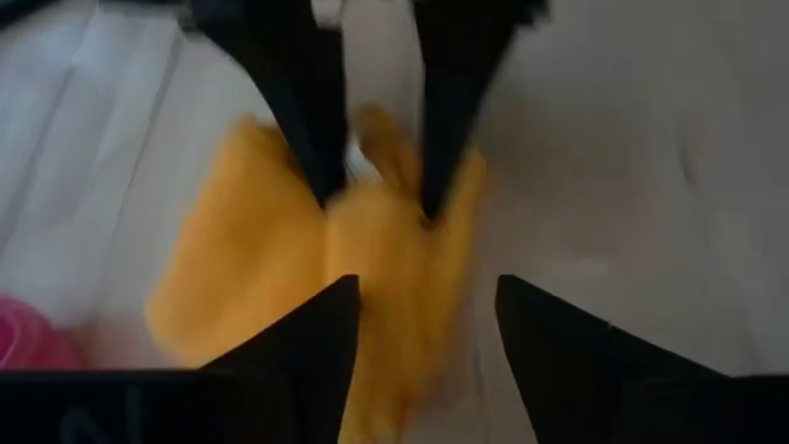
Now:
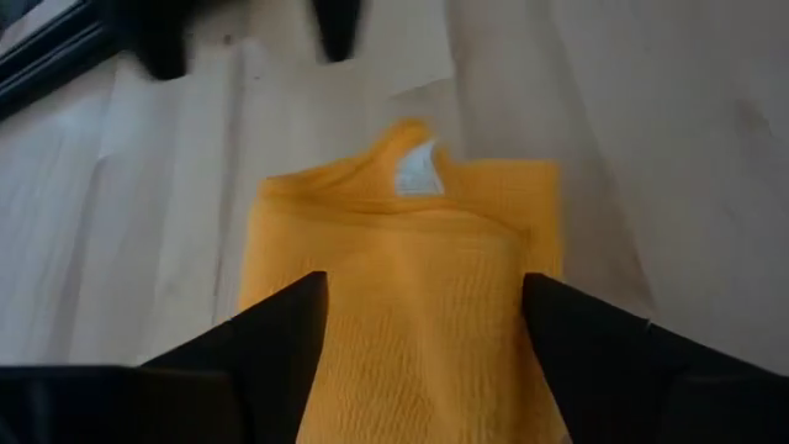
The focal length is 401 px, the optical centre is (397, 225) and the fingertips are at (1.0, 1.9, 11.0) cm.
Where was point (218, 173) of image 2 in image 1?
[154, 92]
